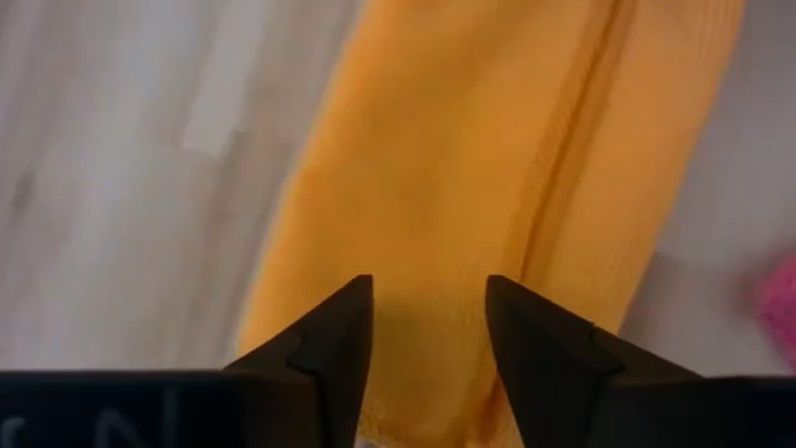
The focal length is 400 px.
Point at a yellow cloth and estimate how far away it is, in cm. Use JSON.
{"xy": [515, 111], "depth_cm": 13.4}
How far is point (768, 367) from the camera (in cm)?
11.6
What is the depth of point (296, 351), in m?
0.07
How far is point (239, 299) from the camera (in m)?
0.15
